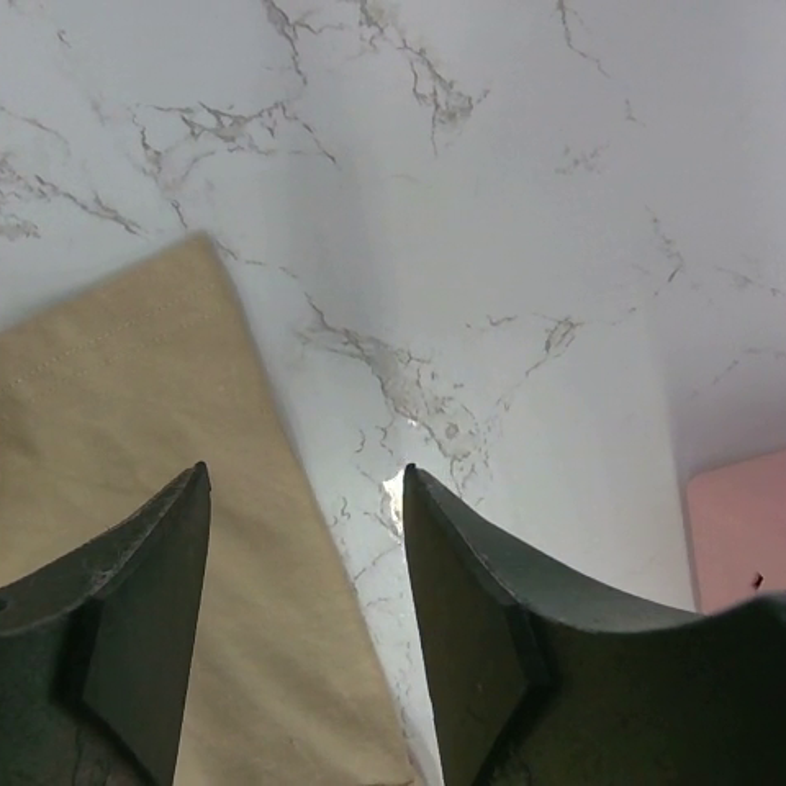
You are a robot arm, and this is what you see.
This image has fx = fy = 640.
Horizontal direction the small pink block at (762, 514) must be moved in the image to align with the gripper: left.
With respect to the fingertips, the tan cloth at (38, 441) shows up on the left side of the frame.
